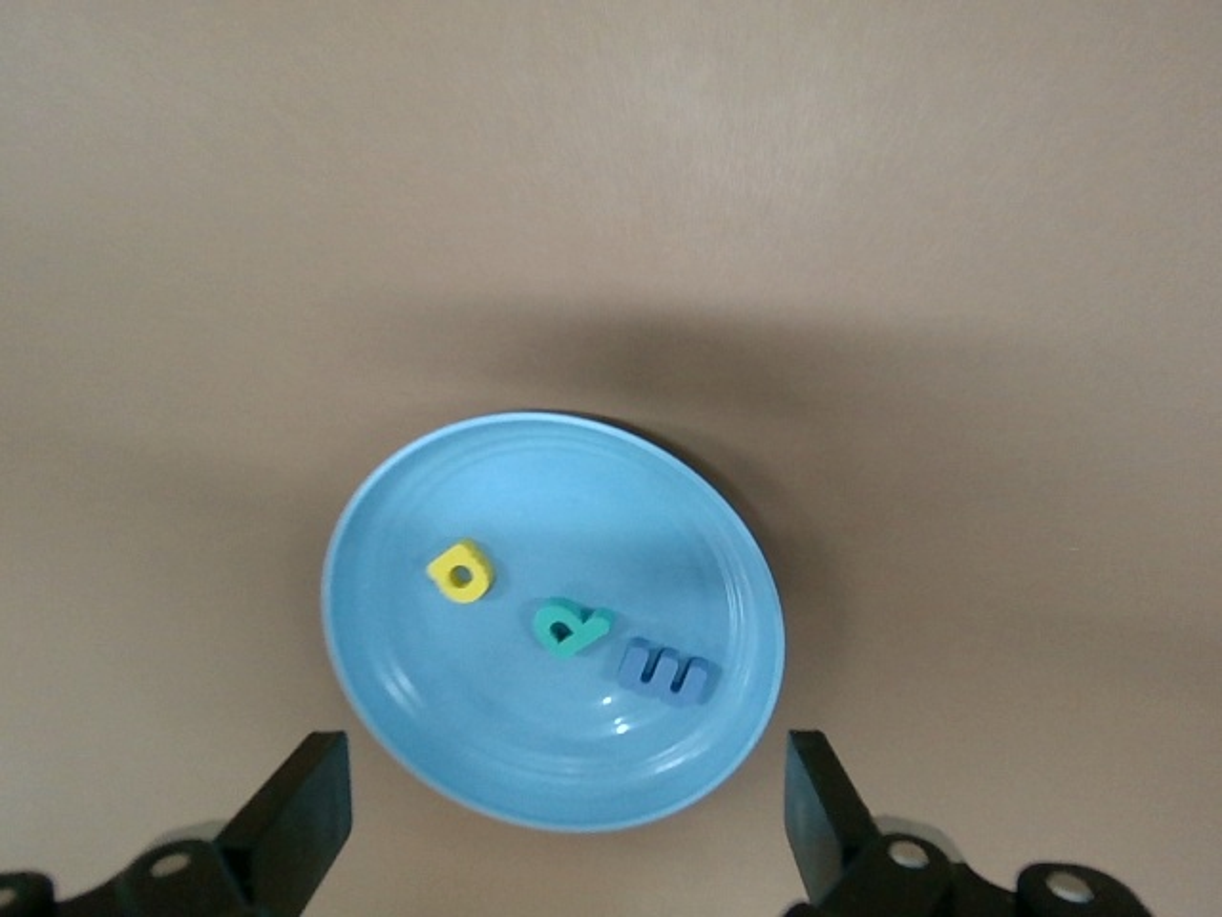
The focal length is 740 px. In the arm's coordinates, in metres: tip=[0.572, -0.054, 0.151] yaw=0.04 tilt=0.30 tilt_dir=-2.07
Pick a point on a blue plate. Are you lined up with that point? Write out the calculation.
Blue plate: pixel (583, 514)
Where the gripper would land: (648, 494)
Offset right in the picture ≈ -0.027 m
Offset up in the picture ≈ -0.010 m
Picture right, in the arm's axes = (cos(yaw), sin(yaw)) = (cos(0.04), sin(0.04)) = (0.999, 0.040)
Picture up, in the arm's axes = (-sin(yaw), cos(yaw)) = (-0.040, 0.999)
Move = offset right × picture right + offset up × picture up = -0.027 × (0.999, 0.040) + (-0.010) × (-0.040, 0.999) = (-0.027, -0.011) m
Goal = tip + move = (0.572, -0.054) + (-0.027, -0.011) = (0.545, -0.065) m
Length of the move = √((-0.027)² + (-0.011)²) = 0.029 m
Lined up (within 0.02 m)? 0.029 ≥ 0.02, so no
